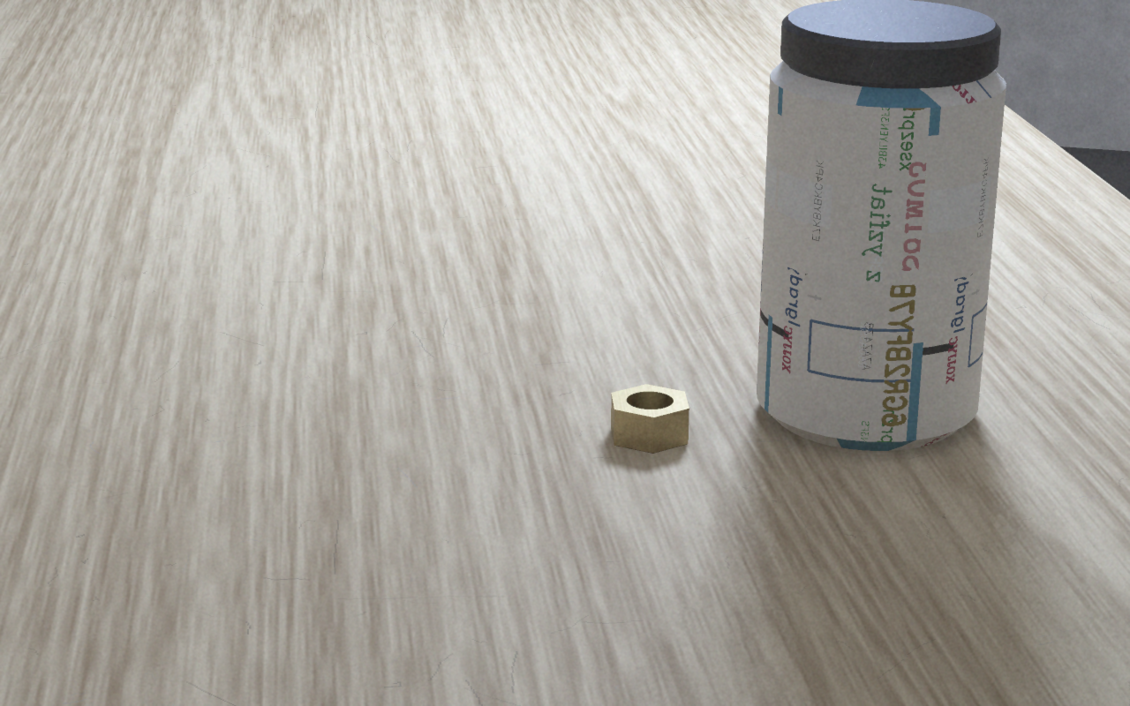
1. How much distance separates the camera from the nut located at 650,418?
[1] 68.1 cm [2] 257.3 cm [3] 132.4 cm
[1]
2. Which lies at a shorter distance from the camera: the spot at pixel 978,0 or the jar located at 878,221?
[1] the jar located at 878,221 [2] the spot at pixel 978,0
[1]
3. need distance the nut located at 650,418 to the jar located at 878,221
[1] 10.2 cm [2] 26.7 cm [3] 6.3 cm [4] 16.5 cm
[1]
